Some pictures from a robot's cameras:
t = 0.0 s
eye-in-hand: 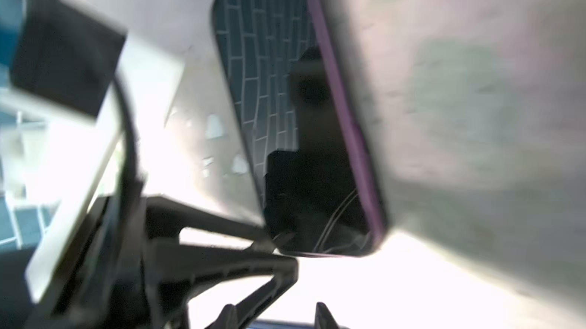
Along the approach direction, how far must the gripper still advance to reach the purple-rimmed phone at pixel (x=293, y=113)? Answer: 7.4 centimetres
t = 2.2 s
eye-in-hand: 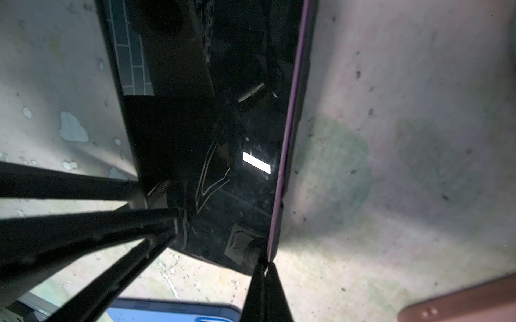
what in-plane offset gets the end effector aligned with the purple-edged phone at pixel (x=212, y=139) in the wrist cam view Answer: Left: 2.1 centimetres, then up: 6.2 centimetres
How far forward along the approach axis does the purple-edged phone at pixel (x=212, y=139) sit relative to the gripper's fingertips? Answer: 1.7 centimetres
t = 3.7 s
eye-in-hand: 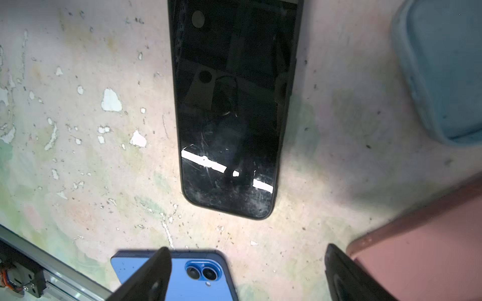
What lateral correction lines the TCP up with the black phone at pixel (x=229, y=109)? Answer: Left: 0.9 centimetres
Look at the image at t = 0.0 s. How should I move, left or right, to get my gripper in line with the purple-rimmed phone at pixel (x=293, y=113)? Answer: Right
